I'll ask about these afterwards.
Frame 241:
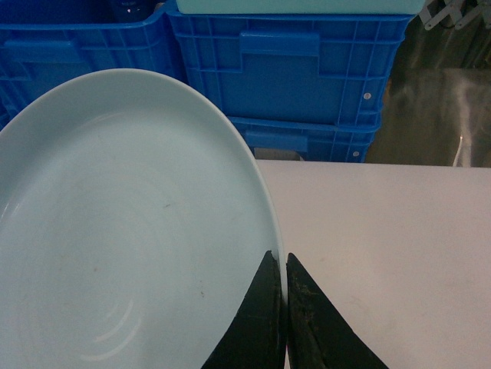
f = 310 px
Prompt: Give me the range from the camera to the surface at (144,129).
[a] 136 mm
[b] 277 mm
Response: [a] 136 mm

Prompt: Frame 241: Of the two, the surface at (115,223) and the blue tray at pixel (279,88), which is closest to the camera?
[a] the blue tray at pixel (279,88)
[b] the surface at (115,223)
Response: [b] the surface at (115,223)

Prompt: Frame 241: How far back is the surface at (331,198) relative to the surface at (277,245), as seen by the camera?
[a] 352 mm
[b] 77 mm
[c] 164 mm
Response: [a] 352 mm

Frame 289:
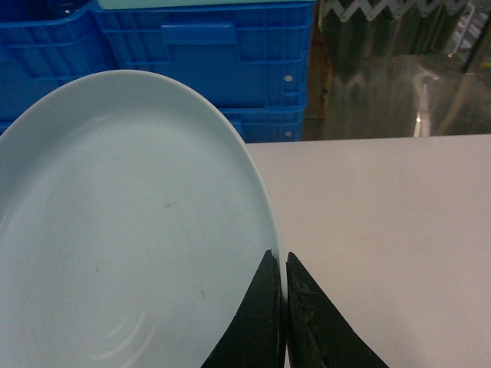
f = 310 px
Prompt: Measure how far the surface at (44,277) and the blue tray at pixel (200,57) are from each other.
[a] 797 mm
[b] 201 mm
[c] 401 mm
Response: [c] 401 mm

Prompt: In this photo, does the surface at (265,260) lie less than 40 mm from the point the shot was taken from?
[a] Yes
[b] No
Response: [b] No

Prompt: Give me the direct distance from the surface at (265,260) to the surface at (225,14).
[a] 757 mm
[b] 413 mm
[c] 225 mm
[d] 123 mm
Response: [b] 413 mm

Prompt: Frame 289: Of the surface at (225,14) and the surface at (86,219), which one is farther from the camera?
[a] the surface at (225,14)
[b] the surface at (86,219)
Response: [a] the surface at (225,14)

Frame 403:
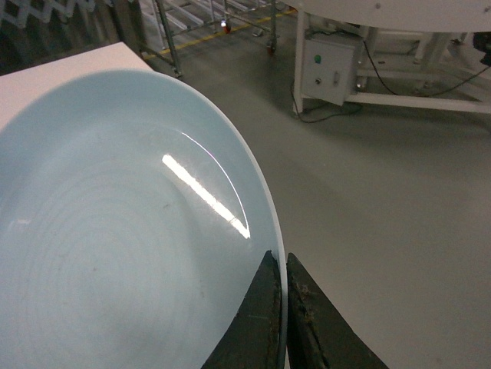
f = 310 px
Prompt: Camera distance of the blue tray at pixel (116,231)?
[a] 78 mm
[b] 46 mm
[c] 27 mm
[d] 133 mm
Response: [d] 133 mm

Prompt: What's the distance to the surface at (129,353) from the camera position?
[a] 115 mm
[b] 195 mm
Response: [a] 115 mm

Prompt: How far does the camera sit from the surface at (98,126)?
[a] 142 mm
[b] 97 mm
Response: [a] 142 mm

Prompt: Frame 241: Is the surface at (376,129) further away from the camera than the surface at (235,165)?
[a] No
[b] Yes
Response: [b] Yes

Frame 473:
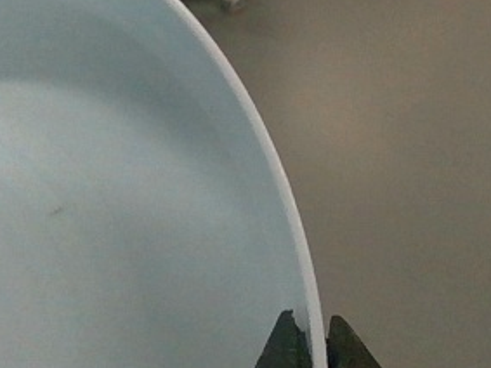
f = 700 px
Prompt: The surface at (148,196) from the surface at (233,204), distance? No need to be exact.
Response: 19 mm

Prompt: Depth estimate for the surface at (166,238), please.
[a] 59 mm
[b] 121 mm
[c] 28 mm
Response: [b] 121 mm

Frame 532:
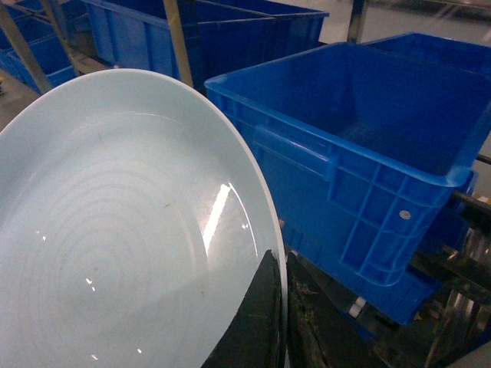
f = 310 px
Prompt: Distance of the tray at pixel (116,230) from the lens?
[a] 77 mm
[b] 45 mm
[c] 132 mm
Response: [c] 132 mm

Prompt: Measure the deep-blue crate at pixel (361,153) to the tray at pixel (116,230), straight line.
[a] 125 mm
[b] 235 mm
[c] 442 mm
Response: [b] 235 mm

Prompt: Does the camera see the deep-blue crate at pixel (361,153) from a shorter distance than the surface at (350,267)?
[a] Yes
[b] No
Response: [a] Yes

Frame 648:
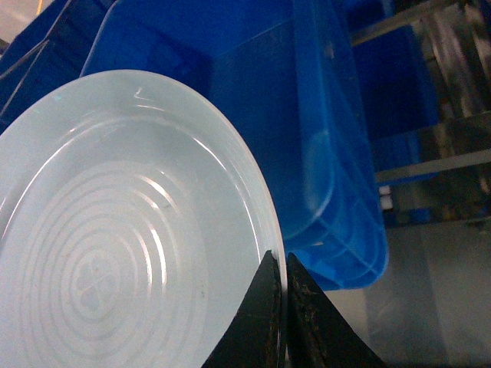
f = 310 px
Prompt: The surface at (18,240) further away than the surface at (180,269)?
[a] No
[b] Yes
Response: [b] Yes

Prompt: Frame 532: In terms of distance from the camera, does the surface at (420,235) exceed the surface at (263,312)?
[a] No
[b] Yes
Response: [b] Yes

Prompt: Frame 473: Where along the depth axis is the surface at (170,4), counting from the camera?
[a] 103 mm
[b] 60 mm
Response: [a] 103 mm

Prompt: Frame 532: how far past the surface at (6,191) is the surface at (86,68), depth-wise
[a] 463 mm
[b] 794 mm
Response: [b] 794 mm

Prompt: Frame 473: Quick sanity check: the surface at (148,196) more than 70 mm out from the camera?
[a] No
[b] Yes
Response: [b] Yes

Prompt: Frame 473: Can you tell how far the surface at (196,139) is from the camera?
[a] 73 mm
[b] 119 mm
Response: [b] 119 mm

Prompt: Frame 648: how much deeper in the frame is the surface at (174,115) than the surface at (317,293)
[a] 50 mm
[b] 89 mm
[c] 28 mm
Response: [a] 50 mm

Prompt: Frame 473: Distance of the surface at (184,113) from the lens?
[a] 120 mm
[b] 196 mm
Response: [a] 120 mm

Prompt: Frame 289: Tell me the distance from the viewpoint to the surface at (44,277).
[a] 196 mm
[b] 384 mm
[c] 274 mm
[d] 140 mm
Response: [d] 140 mm

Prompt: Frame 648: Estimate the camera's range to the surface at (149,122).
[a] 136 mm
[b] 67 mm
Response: [a] 136 mm

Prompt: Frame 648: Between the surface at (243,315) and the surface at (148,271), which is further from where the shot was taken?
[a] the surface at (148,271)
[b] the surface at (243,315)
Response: [a] the surface at (148,271)

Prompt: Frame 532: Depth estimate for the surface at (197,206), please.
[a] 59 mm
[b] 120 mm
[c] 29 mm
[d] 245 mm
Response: [b] 120 mm

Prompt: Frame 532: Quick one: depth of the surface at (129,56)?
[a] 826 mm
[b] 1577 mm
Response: [a] 826 mm

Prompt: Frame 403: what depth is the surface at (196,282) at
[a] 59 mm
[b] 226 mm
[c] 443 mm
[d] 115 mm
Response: [d] 115 mm

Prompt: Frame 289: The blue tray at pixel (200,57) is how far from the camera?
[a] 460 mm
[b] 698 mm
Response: [a] 460 mm

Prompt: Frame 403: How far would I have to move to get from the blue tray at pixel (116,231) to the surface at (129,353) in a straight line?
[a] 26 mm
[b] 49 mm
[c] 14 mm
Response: [b] 49 mm

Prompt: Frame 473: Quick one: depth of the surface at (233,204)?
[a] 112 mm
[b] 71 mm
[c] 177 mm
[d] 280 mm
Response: [a] 112 mm

